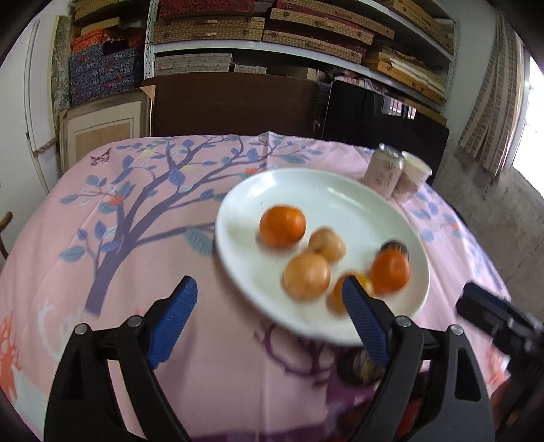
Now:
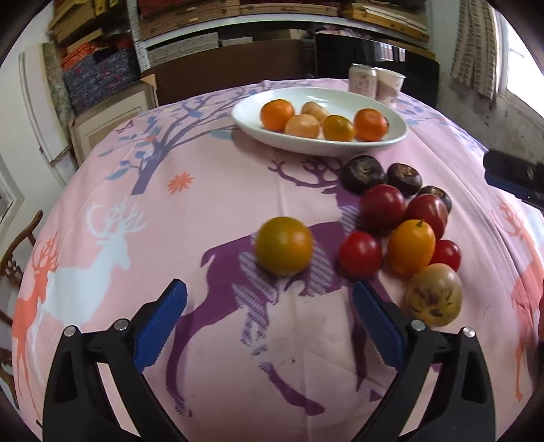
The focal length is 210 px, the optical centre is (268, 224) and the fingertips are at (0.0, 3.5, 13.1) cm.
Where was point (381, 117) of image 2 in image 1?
[405, 259]
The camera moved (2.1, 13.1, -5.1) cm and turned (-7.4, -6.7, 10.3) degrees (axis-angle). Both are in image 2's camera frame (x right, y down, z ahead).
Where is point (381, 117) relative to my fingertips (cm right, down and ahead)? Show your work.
In image 1: (405, 259)
Lens distortion: too large to triangulate
Estimated depth ~ 21.4 cm
Right of the camera ~ 14.5 cm
Down from the camera ~ -13.7 cm
From the fingertips = (right, down, depth) - fingertips = (14.5, -13.7, 21.4) - (0.0, 3.5, 13.1) = (14.5, -17.2, 8.3) cm
Between the fingers? no
